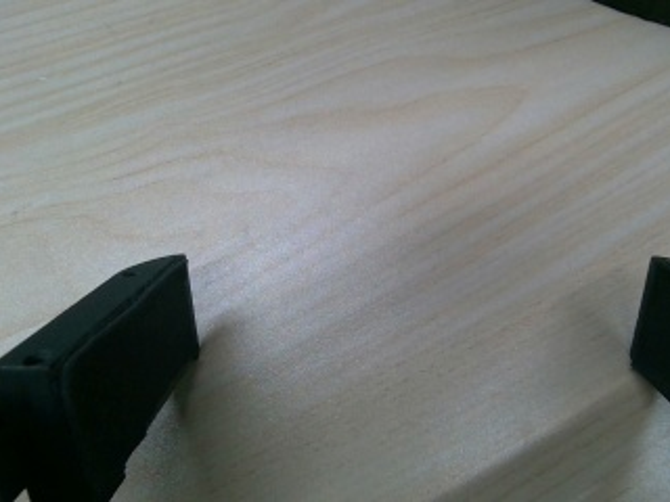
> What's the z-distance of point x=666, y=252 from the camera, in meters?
0.101 meters, roughly.
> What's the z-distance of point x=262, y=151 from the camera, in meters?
0.122 meters, roughly.
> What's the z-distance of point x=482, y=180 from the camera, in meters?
0.113 meters, roughly.
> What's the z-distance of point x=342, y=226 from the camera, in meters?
0.110 meters, roughly.
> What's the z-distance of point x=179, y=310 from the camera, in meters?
0.082 meters, roughly.
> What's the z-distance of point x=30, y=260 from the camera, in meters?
0.113 meters, roughly.
